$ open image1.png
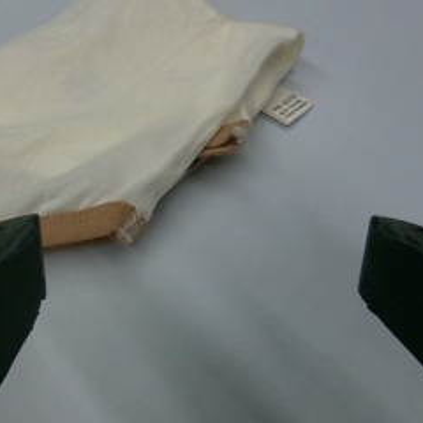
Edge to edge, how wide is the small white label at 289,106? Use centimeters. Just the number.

1.6

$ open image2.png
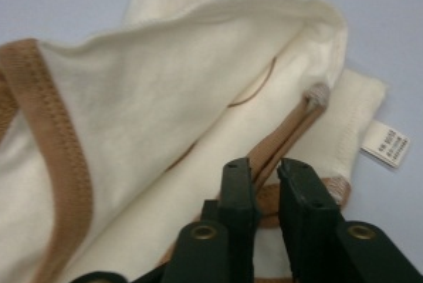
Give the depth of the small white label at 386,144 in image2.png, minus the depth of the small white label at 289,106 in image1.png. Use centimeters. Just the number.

-3.2

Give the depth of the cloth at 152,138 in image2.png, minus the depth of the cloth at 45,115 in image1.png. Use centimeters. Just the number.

-8.2

